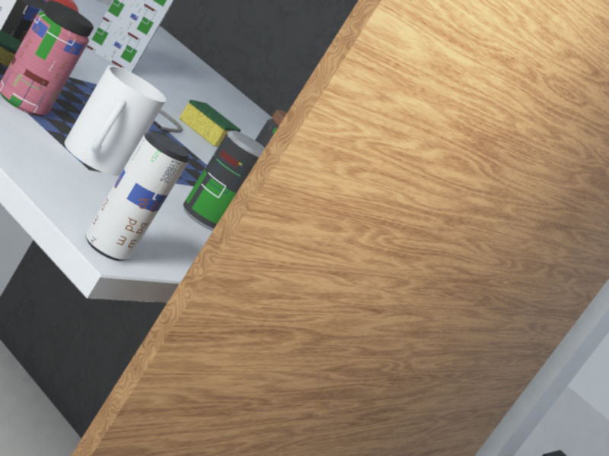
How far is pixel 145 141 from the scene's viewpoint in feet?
3.470

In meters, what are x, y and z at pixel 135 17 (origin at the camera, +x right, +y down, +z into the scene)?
(-0.298, -0.373, 1.839)

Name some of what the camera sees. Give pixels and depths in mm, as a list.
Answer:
- jar (46, 58): 1318 mm
- sponge (207, 121): 1765 mm

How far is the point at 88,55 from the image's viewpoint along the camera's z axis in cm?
181.4

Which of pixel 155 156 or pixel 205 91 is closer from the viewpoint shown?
pixel 155 156

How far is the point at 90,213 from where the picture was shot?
1167mm

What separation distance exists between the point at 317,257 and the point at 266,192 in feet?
0.520

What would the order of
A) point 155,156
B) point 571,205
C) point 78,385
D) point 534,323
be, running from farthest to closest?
point 78,385
point 534,323
point 571,205
point 155,156

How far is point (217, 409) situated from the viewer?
1132mm

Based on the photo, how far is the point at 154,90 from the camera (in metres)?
1.355

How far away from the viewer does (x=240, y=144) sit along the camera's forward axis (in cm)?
132.4

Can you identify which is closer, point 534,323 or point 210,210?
point 210,210

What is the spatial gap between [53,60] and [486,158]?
0.557 meters

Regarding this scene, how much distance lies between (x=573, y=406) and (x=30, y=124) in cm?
445.5

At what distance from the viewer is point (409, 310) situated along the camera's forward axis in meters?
1.333

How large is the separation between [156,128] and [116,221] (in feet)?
1.973

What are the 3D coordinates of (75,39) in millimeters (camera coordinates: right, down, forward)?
(-290, -239, 1320)

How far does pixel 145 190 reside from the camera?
41.77 inches
